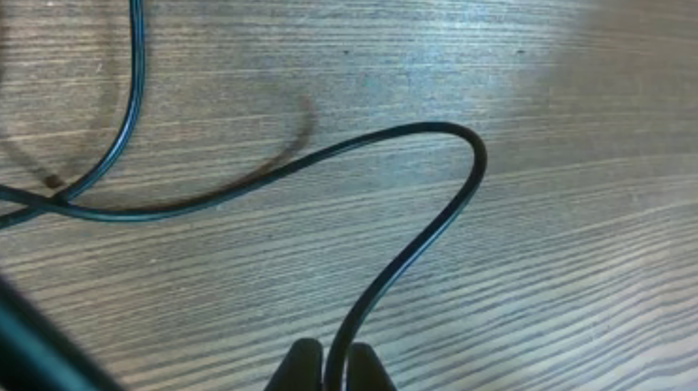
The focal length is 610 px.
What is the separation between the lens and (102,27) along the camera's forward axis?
0.163 meters

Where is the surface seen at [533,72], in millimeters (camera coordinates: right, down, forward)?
(80, -53, 262)

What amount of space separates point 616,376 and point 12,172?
1.187 ft

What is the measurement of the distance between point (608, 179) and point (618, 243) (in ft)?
0.145

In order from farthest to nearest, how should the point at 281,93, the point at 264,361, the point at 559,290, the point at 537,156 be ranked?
the point at 559,290 > the point at 537,156 > the point at 264,361 > the point at 281,93

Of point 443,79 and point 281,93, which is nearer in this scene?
point 281,93

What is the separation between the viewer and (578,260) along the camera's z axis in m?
0.324

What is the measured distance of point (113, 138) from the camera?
17.4 cm

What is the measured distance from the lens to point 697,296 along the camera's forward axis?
0.416 meters

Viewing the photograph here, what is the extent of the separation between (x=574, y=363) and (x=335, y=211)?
0.206m

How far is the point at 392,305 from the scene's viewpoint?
0.848 ft

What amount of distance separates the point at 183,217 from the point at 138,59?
0.052 m

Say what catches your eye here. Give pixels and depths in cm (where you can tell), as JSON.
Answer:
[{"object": "thin black strand", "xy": [437, 222]}, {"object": "bench", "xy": [640, 98], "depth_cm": 31.2}]

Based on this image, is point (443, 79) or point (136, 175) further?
point (443, 79)

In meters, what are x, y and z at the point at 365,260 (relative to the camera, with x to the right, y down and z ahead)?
(0.007, 0.025, 0.242)

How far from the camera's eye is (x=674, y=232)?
0.374 m

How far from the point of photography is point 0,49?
0.152 meters

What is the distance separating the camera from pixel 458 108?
0.801 feet
